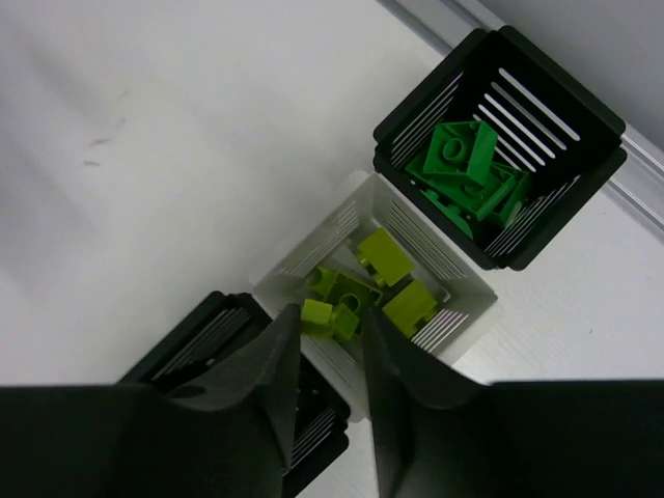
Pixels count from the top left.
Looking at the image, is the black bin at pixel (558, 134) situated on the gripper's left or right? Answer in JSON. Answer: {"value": "right"}
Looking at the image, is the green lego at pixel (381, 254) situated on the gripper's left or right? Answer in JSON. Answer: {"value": "right"}
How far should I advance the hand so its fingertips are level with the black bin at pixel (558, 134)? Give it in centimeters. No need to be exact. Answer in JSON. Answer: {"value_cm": 9}
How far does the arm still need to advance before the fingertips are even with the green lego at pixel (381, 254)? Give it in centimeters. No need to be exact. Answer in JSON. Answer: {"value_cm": 8}
